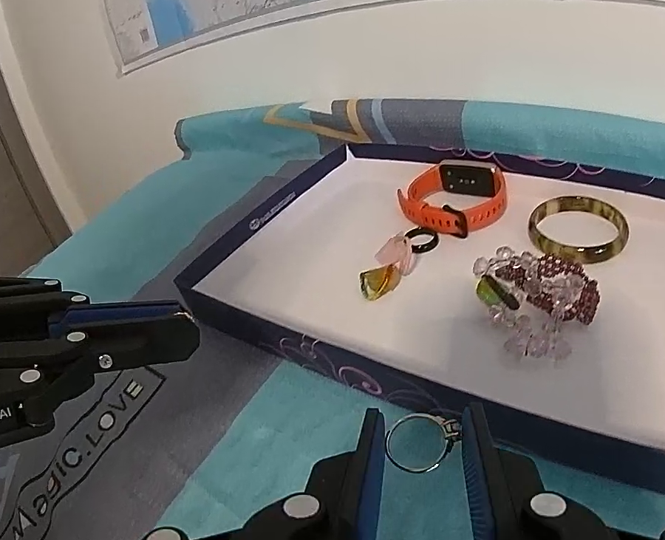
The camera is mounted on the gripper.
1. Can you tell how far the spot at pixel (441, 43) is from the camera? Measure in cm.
around 34.5 cm
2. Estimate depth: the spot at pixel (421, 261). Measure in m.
around 0.263 m
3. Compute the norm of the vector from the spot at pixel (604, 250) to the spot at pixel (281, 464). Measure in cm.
around 19.8 cm
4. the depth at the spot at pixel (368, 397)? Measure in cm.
around 19.9 cm
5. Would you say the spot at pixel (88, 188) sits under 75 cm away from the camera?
no
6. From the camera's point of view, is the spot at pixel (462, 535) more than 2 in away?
yes
